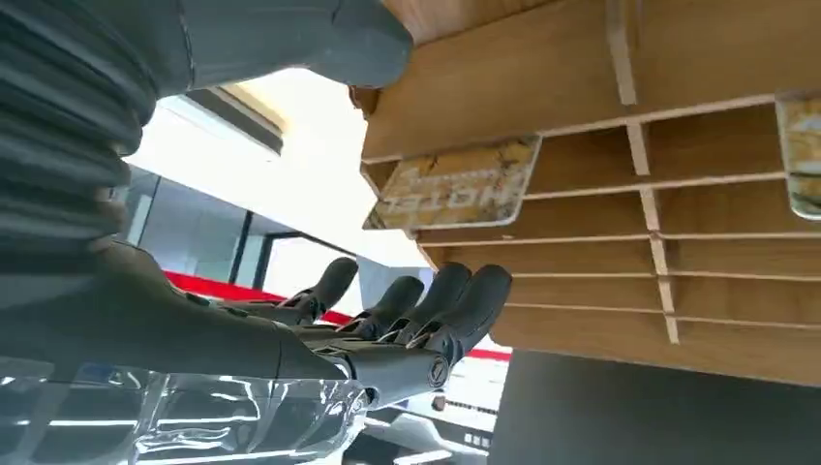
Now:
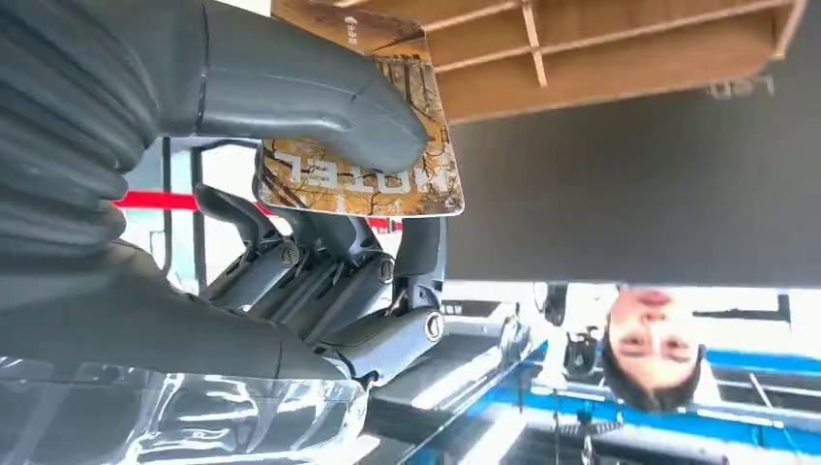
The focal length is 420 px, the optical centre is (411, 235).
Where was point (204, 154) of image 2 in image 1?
[276, 242]
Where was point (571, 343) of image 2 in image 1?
out of view
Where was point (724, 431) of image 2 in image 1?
out of view
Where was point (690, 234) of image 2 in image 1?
out of view
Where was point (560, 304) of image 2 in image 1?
out of view
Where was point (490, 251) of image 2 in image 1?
out of view
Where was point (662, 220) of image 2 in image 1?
out of view
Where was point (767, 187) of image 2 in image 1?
out of view
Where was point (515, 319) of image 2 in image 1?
out of view
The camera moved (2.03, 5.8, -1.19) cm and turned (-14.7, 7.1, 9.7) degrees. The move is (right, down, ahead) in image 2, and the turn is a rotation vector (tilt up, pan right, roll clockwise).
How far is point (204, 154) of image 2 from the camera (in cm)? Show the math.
In image 1: (276, 242)
Lens distortion: small
Without the rotation = (276, 242) rotated by (14.7, -7.1, -9.7) degrees = (206, 160)
Shift in y = 160 − 154 = 6 px, too small to triangulate
Depth by eye ≈ 368.9 cm
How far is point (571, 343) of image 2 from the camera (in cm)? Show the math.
In image 1: out of view, so can't triangulate
Depth by eye ≈ 209.6 cm
